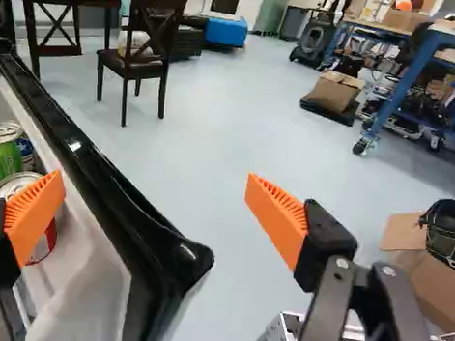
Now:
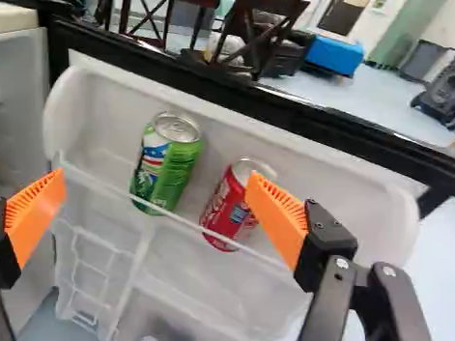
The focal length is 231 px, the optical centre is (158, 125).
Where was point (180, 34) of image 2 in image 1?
[92, 36]
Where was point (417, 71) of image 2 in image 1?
[291, 32]
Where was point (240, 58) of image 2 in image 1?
[149, 49]
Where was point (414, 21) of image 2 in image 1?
out of view
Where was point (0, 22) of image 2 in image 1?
out of view
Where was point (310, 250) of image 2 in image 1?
on the gripper
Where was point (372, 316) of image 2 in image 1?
on the gripper
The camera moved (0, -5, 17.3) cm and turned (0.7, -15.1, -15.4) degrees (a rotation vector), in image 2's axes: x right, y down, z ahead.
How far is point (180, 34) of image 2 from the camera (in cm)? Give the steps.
Same point in image 1: (92, 36)
Lens distortion: small
Without the rotation = (92, 36) rotated by (-0.7, 15.1, 15.4) degrees = (179, 36)
Parallax in y = 36 - 34 = 2 px, too small to triangulate
Depth ≈ 358.0 cm
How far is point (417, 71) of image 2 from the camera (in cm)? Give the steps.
Same point in image 1: (291, 32)
Lens distortion: too large to triangulate
Depth ≈ 466.2 cm
